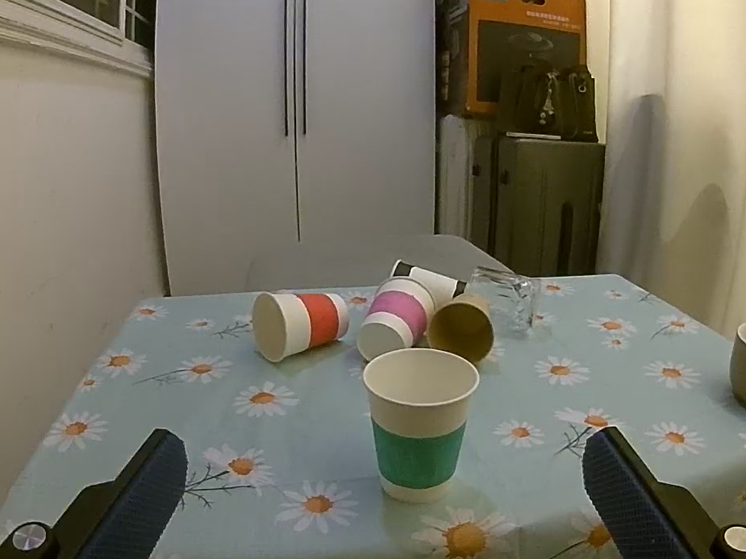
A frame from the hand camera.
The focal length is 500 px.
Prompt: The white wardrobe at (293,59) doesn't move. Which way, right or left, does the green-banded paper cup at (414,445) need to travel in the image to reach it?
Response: left

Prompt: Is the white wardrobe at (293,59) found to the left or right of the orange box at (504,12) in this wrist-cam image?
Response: left

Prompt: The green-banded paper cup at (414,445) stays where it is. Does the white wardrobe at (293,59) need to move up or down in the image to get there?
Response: down

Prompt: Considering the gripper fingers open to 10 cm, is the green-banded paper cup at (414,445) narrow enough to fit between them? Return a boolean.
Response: true

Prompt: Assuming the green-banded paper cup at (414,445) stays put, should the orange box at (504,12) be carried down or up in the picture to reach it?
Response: down

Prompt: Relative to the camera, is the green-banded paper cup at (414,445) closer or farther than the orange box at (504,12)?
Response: closer

